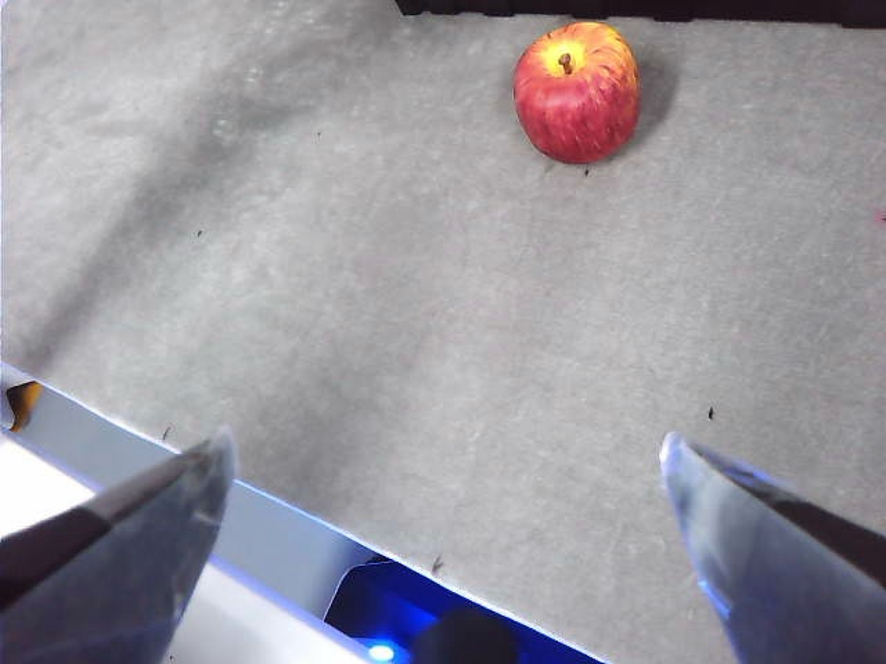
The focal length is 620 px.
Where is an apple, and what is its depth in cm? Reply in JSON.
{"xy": [576, 79], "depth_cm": 33.6}
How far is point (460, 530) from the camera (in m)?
0.338
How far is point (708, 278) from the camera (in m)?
0.339
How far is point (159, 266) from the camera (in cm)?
49.3
